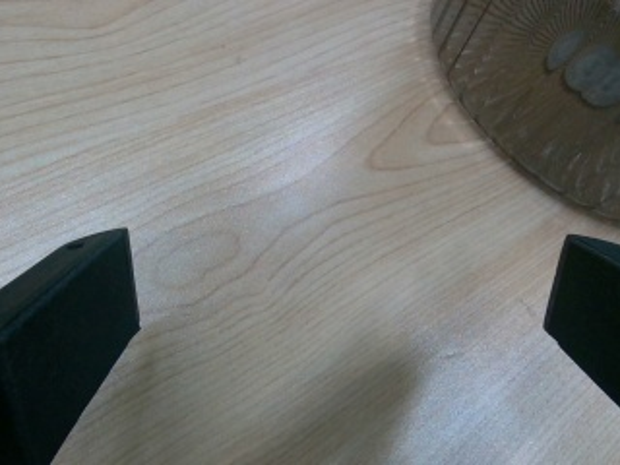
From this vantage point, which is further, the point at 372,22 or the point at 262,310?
the point at 372,22

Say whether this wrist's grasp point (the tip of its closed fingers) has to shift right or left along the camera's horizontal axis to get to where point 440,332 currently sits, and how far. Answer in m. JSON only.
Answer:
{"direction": "right", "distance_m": 0.030}

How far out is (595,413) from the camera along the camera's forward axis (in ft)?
0.396

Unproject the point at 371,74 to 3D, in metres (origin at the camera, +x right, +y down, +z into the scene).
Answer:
(0.024, -0.061, 0.162)

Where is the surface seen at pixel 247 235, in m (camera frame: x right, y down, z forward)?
(-0.018, 0.001, 0.121)

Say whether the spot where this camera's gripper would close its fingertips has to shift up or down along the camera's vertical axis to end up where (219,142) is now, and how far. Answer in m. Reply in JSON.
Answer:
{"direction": "up", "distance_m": 0.035}

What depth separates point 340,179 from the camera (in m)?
0.137

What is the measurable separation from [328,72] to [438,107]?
0.045 metres

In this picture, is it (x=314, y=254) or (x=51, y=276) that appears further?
(x=314, y=254)

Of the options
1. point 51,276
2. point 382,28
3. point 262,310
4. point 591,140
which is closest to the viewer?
point 51,276

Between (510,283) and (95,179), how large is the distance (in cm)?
13.0

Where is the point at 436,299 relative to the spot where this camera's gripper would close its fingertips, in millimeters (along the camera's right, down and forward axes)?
(30, 13, 13)

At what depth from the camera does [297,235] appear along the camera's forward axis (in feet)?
0.410

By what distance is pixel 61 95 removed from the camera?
0.128 m

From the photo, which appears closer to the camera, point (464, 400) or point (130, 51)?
point (464, 400)

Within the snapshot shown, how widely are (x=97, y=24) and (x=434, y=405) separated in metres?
0.163

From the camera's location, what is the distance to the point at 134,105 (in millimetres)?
132

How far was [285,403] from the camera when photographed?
0.340 ft

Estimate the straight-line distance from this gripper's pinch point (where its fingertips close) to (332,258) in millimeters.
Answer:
11

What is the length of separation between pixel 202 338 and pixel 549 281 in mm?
110

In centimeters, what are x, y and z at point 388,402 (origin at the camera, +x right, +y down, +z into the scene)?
(2.0, 4.4, 10.9)

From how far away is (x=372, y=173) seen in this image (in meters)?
0.141

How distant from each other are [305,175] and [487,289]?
6.7cm

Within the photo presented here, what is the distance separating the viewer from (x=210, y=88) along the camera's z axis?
142mm

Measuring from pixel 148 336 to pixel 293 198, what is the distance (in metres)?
0.057

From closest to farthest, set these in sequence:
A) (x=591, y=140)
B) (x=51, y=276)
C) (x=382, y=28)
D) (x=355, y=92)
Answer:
1. (x=51, y=276)
2. (x=591, y=140)
3. (x=355, y=92)
4. (x=382, y=28)

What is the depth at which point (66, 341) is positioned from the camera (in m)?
0.063
